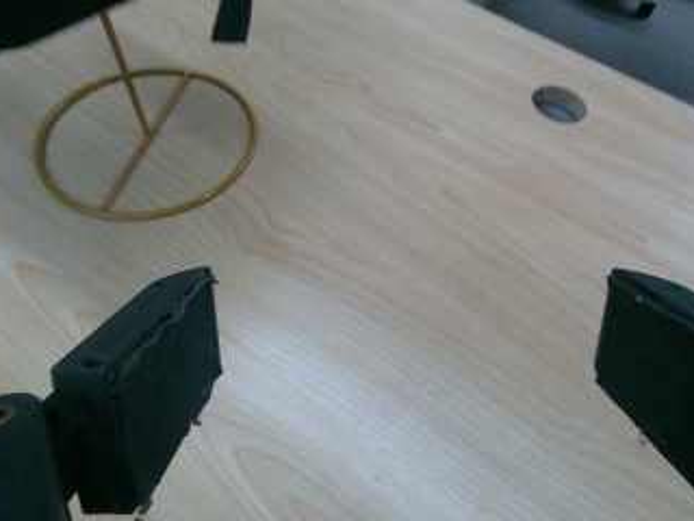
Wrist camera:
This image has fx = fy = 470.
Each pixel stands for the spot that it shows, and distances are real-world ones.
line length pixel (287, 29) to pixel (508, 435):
394 millimetres
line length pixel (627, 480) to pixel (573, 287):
119 millimetres
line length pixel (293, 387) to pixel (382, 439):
56 millimetres
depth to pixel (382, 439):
253 millimetres
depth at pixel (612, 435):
259 millimetres
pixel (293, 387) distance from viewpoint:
265 millimetres
